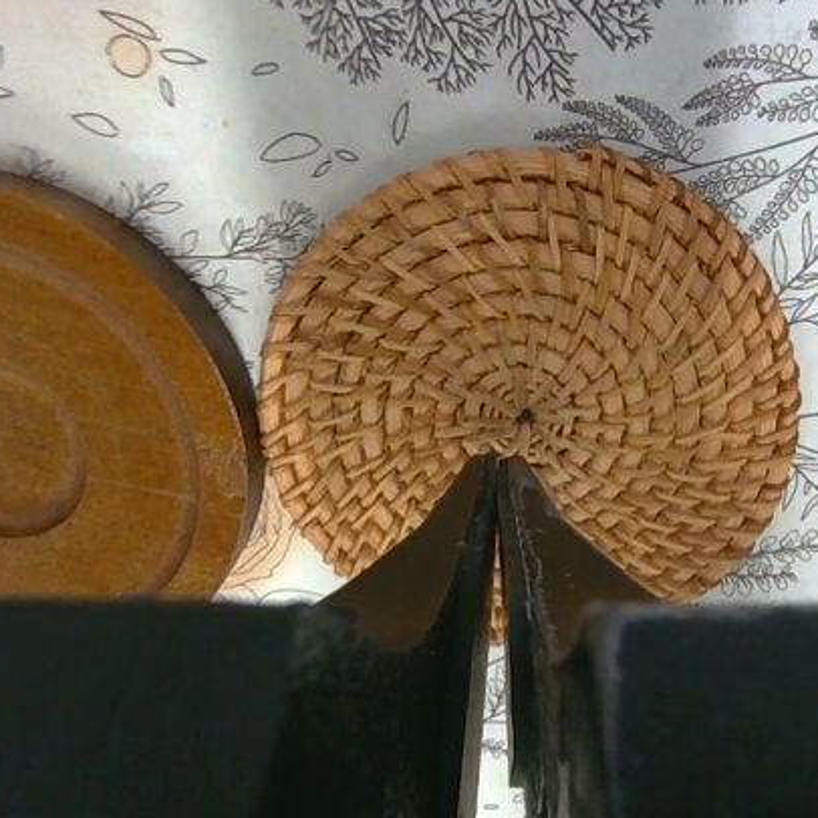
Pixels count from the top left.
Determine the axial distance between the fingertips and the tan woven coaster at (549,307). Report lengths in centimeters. 2.3cm
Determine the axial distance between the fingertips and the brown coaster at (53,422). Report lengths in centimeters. 1.2cm
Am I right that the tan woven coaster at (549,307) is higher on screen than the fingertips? yes
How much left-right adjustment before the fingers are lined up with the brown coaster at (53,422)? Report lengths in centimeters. 8.9cm left
